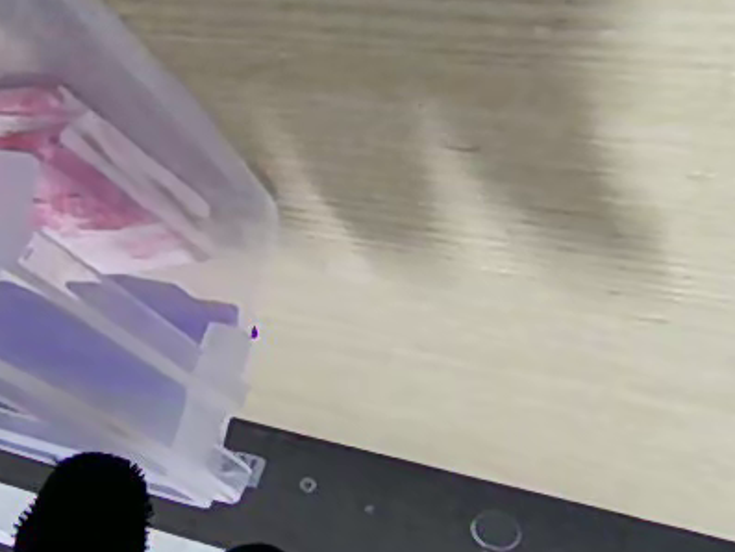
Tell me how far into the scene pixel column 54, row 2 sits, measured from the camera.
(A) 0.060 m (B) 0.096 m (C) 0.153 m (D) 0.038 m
(C)
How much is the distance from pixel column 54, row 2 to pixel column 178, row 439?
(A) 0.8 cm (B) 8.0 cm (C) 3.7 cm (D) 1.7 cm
(B)
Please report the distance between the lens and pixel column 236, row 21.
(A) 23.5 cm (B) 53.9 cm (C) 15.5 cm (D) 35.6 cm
(C)
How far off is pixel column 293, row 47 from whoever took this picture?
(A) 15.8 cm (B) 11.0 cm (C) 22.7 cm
(A)
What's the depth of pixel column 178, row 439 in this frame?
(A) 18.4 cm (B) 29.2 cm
(A)
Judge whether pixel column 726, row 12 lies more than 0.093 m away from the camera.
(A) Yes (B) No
(A)
